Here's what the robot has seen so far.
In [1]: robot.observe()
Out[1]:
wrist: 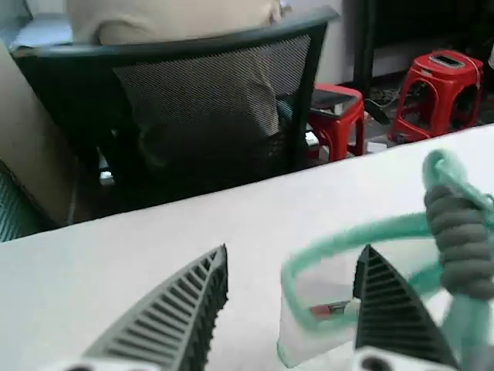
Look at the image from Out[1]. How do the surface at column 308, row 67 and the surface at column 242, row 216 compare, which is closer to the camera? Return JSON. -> {"value": "surface at column 242, row 216"}
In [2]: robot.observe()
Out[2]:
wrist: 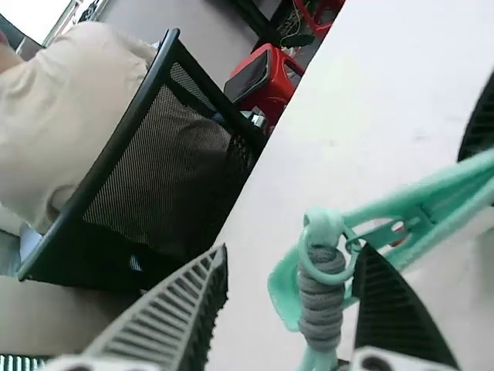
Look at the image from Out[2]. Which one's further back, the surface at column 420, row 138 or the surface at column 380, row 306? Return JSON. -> {"value": "surface at column 420, row 138"}
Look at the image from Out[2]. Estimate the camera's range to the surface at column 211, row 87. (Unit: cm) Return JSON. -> {"value_cm": 71.2}
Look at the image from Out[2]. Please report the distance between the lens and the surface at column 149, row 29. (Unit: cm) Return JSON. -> {"value_cm": 192.9}
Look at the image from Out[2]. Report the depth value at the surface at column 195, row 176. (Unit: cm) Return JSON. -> {"value_cm": 73.6}
